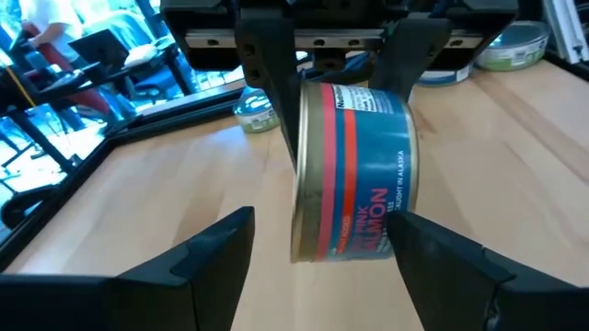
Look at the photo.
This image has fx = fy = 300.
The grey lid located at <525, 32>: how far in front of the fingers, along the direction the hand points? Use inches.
12.2
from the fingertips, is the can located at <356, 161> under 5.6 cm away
Yes.
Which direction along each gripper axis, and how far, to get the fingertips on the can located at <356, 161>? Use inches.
right 0.5, up 0.8, forward 0.3
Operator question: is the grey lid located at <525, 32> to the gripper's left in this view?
No.
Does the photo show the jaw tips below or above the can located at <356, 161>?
Below.
